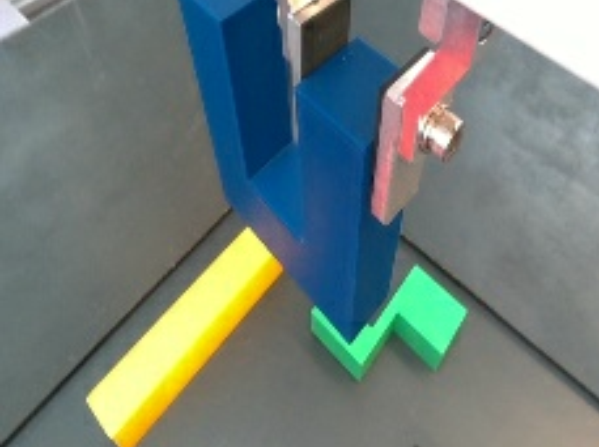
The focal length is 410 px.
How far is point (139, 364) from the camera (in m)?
0.349
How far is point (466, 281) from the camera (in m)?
0.423
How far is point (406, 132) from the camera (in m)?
0.118
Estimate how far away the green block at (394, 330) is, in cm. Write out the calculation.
Real size ≈ 12.3 cm
Opposite edges: (336, 355), (460, 304)
Size in pixels = √((460 − 336)² + (355 − 304)²) = 134 px
Distance from the camera = focal length × real size ÷ size in pixels = 410 × 12.3 ÷ 134 = 37.6 cm
